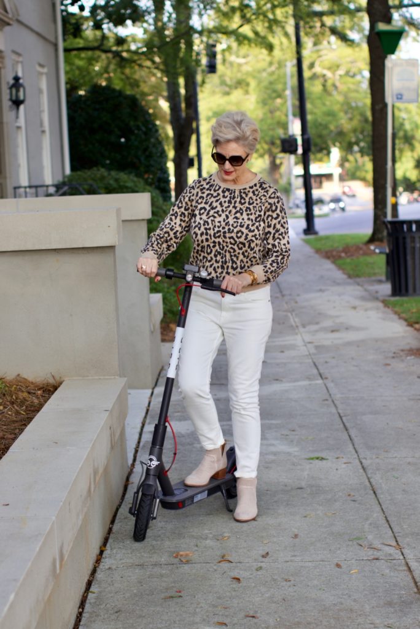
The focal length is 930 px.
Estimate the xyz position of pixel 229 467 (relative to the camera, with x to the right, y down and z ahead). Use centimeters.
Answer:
(10, 80, 487)

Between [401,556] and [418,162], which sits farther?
[418,162]

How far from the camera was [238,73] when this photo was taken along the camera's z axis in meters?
68.0

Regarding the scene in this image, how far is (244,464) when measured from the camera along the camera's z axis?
15.3 feet

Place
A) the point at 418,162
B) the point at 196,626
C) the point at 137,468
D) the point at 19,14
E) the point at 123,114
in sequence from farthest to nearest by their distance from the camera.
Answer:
the point at 418,162 > the point at 123,114 > the point at 19,14 > the point at 137,468 > the point at 196,626

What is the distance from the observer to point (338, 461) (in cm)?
557

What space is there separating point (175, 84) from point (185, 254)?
11.4 metres

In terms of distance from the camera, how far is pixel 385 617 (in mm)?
3588

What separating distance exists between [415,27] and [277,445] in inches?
832

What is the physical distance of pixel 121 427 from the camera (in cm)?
496

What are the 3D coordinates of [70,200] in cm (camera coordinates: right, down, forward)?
(-102, -83, 680)

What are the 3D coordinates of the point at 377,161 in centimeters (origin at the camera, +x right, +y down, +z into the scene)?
(401, -367, 2230)

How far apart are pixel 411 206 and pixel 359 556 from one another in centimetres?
5236

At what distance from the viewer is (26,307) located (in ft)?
16.7

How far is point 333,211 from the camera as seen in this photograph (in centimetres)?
6531

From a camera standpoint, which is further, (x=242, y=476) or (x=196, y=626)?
(x=242, y=476)

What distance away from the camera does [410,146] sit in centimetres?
5994

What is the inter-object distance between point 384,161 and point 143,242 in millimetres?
16156

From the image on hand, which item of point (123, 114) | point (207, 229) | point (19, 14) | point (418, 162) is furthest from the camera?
point (418, 162)

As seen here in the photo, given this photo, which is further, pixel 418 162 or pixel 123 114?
pixel 418 162

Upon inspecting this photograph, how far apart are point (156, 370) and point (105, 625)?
4.55 metres

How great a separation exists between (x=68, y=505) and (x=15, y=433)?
4.10 ft

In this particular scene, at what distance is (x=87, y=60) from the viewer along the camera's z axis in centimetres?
2505
